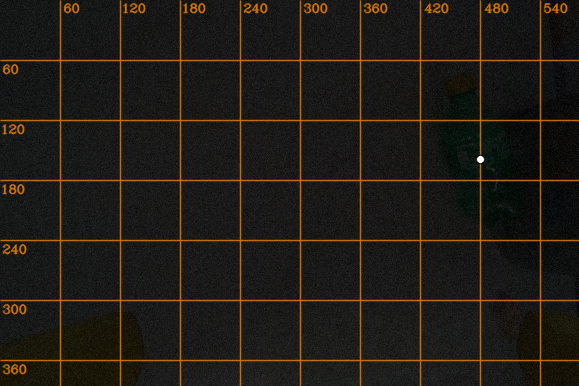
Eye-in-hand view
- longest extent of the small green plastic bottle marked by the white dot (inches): 6
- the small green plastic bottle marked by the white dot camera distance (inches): 16
